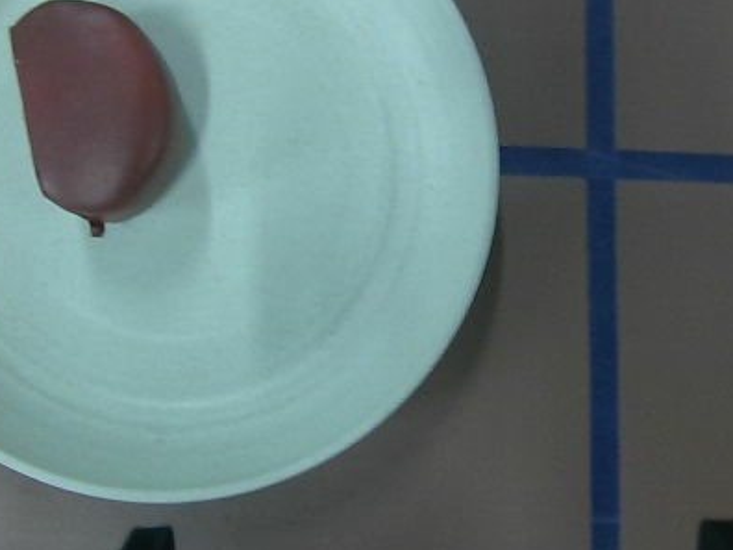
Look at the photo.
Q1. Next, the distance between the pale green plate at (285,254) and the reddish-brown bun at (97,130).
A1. Close to 7.1 centimetres.

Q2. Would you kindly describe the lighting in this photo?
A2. Rather dim, with soft shadows.

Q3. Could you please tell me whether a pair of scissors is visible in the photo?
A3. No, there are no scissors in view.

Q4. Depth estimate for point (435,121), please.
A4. It's about 27.2 centimetres away.

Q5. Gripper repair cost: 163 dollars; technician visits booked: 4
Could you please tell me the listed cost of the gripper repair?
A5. 163 dollars

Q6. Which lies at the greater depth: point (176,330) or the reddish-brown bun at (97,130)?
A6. Point (176,330) is deeper.

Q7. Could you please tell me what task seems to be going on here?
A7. The gripper seems to be picking up an object from a dish or placing one on it.

